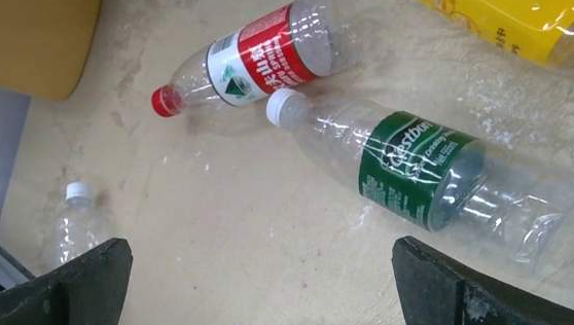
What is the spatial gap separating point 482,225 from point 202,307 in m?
0.282

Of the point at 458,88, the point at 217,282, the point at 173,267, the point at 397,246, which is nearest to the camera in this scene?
the point at 397,246

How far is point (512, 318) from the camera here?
3.12 inches

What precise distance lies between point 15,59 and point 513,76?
1.946ft

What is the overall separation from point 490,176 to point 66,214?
49.1cm

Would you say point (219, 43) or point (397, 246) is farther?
point (219, 43)

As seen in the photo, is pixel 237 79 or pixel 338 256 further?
pixel 237 79

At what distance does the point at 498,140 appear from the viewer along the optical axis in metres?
0.303

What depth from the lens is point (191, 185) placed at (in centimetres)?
47.1

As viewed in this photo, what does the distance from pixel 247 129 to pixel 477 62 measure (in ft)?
0.697

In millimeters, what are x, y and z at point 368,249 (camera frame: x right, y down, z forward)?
(62, 67, 339)

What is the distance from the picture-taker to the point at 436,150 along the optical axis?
0.265 m

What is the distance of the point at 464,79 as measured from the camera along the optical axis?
0.326m

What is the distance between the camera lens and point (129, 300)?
0.494 metres

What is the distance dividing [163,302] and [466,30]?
38.1 cm

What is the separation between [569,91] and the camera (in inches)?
11.27

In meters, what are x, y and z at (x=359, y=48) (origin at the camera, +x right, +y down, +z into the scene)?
(0.060, -0.094, 0.383)

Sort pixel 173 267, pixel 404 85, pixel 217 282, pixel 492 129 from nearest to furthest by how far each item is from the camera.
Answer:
pixel 492 129 < pixel 404 85 < pixel 217 282 < pixel 173 267

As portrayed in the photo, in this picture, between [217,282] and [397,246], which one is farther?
[217,282]

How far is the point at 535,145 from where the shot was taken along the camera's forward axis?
0.951 ft

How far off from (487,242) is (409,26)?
0.185 metres

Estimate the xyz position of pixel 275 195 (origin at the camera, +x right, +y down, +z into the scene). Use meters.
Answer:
(-0.011, 0.031, 0.402)

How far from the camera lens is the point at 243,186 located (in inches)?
16.83
